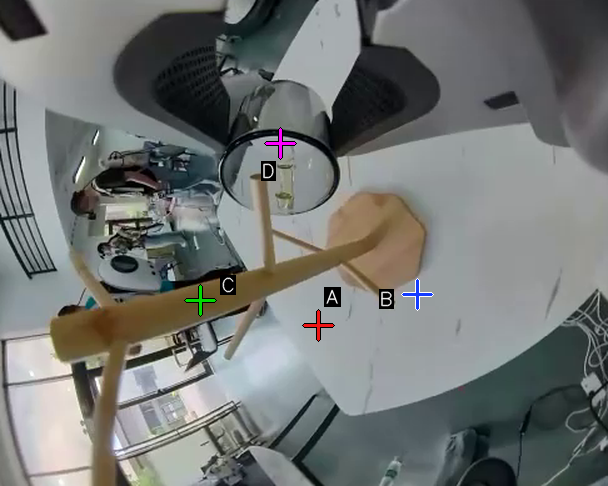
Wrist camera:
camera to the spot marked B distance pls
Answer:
around 26.7 cm
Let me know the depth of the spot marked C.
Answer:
around 9.1 cm
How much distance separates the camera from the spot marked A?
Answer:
around 39.5 cm
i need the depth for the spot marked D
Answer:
around 7.3 cm
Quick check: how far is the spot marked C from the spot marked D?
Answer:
around 8.9 cm
